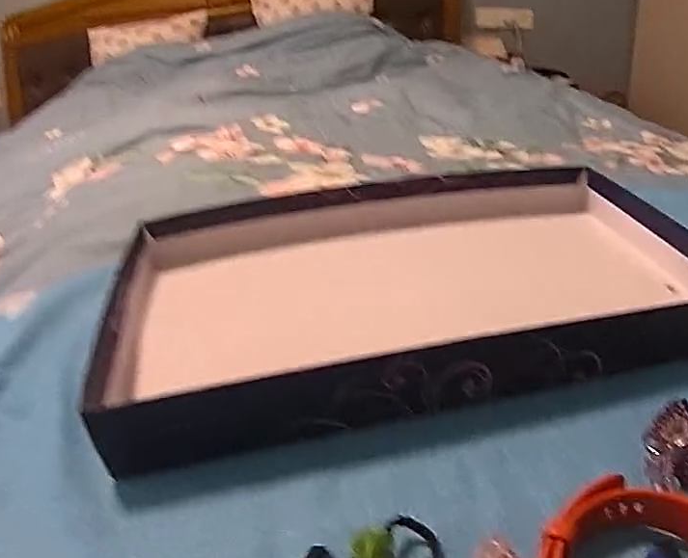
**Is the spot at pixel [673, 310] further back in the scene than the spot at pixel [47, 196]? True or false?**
false

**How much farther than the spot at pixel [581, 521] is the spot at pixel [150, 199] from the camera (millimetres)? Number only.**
465

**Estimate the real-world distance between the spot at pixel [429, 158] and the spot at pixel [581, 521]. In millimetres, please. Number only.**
757

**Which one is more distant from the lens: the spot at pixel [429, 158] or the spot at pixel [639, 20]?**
spot at pixel [639, 20]

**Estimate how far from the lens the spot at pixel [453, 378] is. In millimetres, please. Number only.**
216

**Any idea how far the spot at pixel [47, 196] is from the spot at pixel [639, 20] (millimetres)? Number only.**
2533

